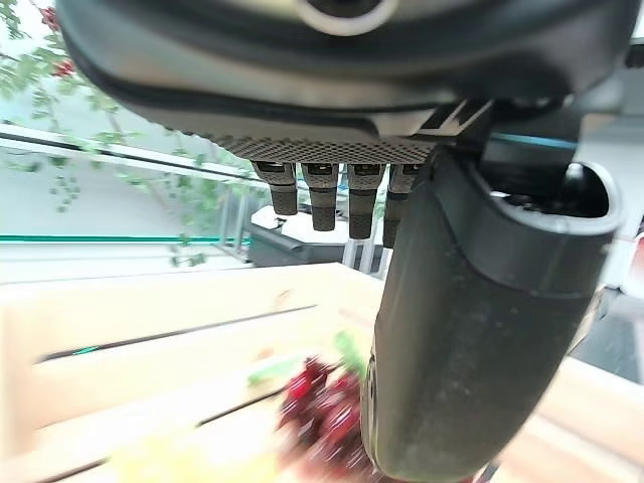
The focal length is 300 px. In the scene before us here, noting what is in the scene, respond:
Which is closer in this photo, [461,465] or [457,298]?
[457,298]

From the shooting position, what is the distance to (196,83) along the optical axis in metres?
0.049

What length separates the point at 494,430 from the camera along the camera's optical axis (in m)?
0.067

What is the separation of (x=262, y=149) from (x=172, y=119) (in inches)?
0.95

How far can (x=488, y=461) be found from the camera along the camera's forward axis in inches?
2.98

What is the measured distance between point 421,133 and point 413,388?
0.056 m

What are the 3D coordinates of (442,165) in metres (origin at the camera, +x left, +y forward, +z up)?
(-0.021, 0.061, 0.017)

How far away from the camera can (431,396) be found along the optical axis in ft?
0.217

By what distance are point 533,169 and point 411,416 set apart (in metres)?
0.059

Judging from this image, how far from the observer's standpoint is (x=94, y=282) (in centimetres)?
25.4

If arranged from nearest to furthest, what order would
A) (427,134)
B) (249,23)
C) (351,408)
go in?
(249,23) < (427,134) < (351,408)

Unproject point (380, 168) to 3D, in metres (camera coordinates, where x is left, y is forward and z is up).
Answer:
(-0.016, 0.111, 0.031)

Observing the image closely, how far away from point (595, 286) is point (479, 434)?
0.043 metres

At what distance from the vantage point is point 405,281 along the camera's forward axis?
0.069 meters

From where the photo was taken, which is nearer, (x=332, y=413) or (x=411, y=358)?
(x=411, y=358)

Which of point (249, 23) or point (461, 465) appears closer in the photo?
point (249, 23)

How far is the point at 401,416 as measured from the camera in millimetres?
75

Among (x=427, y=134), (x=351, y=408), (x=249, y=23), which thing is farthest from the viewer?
(x=351, y=408)

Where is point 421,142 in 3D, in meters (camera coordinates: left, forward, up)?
(-0.018, 0.067, 0.024)

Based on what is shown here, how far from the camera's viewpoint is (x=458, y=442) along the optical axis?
72 millimetres

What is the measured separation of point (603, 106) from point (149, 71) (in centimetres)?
7.2

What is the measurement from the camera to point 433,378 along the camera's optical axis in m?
0.063

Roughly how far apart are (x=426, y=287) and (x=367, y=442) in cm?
6.9
